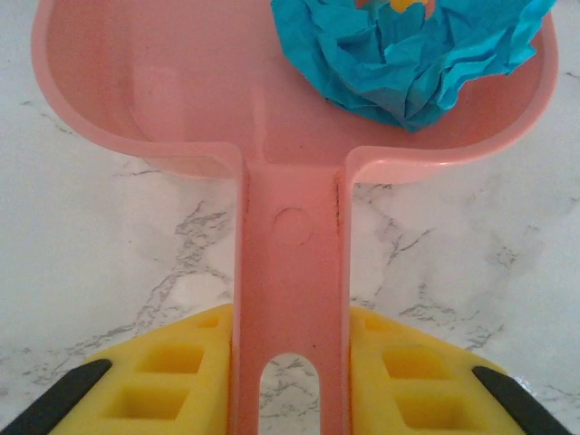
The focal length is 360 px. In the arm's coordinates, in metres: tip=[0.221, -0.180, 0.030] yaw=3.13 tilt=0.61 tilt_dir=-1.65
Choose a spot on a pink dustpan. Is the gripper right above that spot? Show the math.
Pink dustpan: at (136, 82)
Spot straight below the gripper: (289, 312)
Error right in the image ≈ -0.054 m
Error up in the image ≈ 0.077 m
Image right, in the arm's axes = (cos(yaw), sin(yaw)) = (cos(3.13), sin(3.13)) = (-1.000, 0.012)
Image up, in the arm's axes = (-sin(yaw), cos(yaw)) = (-0.012, -1.000)
Move = error right × image right + error up × image up = -0.054 × (-1.000, 0.012) + 0.077 × (-0.012, -1.000) = (0.053, -0.078) m
Goal = tip + move = (0.221, -0.180) + (0.053, -0.078) = (0.274, -0.258) m
Distance to move = √(0.053² + (-0.078)²) = 0.094 m
Lined up (within 0.02 m)? 0.094 ≥ 0.02, so no
